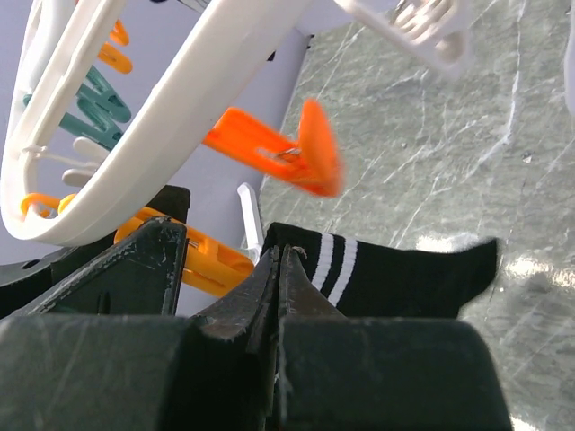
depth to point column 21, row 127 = 210 millimeters
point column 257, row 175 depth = 826 millimeters
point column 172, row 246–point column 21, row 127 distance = 162 millimeters
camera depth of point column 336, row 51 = 743 millimeters
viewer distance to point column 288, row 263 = 124 millimeters
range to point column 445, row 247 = 462 millimeters
